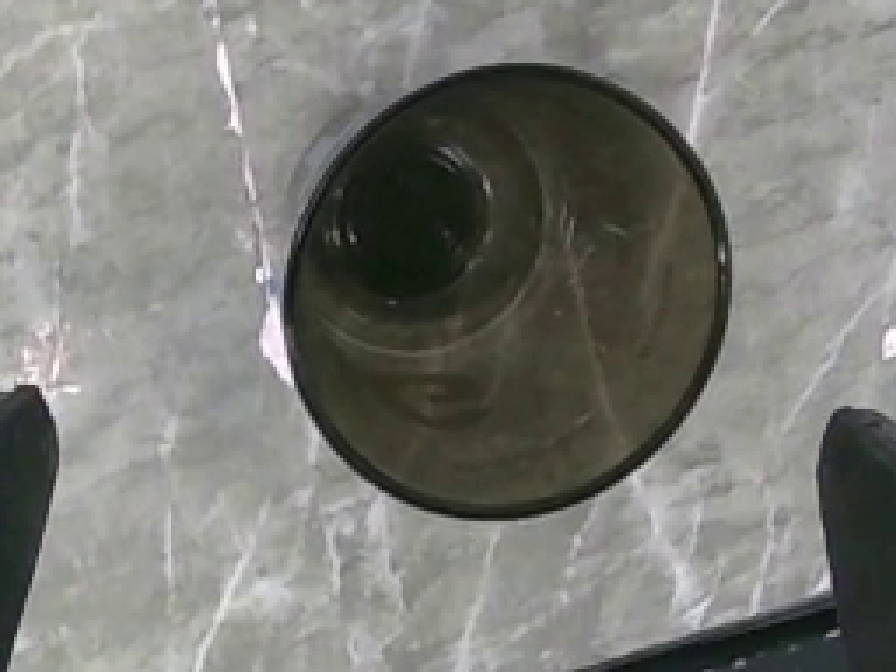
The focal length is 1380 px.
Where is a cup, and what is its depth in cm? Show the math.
Pixel: (439, 442)
Opposite edges: (341, 456), (670, 127)
Size in pixels = sqrt((670 - 341)^2 + (456 - 127)^2) = 465 px
Actual size ≈ 8.8 cm
Depth = focal length * actual size / size in pixels = 1380 * 8.8 / 465 = 26.1 cm
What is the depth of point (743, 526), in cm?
39.6
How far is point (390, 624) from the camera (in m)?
0.371
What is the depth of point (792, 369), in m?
0.390
